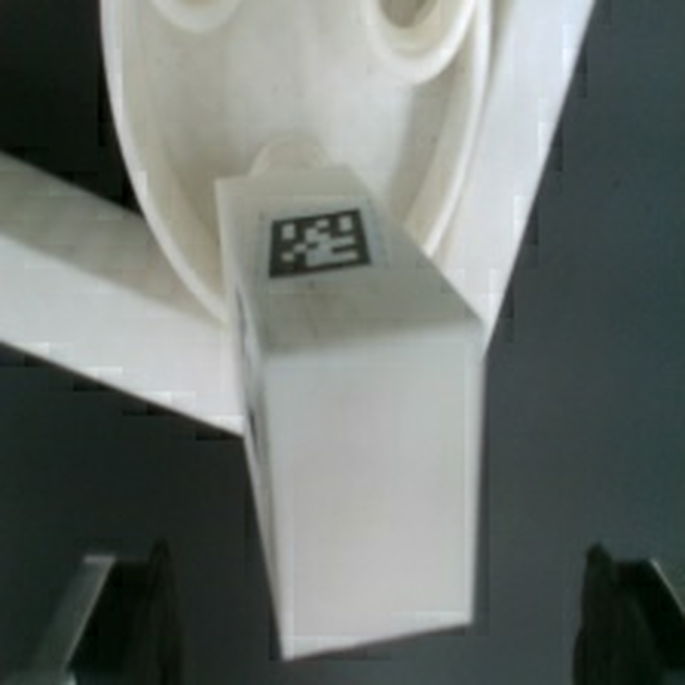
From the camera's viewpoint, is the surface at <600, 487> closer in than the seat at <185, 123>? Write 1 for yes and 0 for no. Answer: 0
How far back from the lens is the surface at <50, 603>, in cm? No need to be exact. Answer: 22 centimetres.
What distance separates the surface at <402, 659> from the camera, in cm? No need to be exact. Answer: 24 centimetres.
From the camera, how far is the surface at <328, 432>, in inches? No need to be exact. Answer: 3 inches.
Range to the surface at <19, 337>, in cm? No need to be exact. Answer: 15 centimetres.
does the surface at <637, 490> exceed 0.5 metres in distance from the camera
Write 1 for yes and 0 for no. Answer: 0
